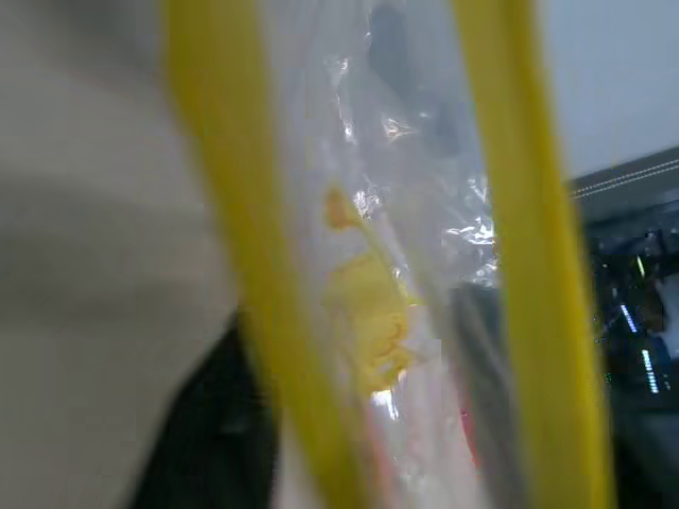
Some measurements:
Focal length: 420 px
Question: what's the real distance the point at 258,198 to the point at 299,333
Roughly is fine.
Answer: Going straight from the point at 258,198 to the point at 299,333 covers 4 cm.

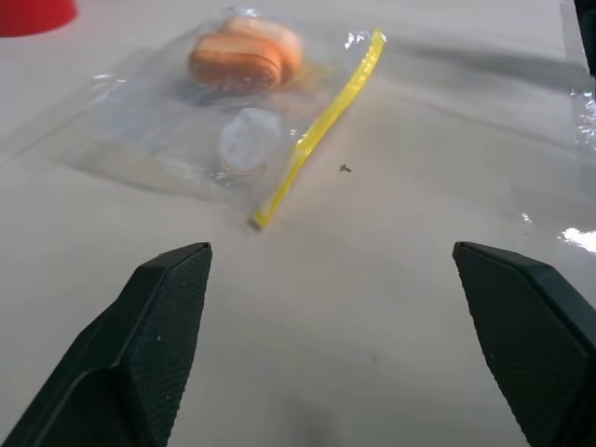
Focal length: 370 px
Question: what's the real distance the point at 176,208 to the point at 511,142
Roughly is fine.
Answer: Going straight from the point at 176,208 to the point at 511,142 covers 24 cm.

